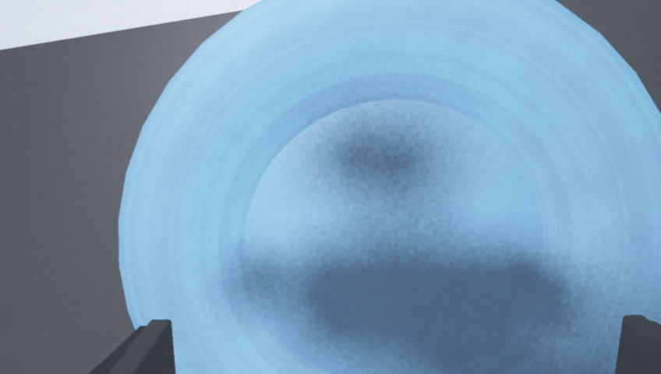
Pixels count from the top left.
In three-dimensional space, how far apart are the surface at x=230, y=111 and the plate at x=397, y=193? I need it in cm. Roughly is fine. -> 8
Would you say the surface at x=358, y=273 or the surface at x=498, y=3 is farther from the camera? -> surface at x=358, y=273
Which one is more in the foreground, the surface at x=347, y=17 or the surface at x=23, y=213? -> surface at x=347, y=17
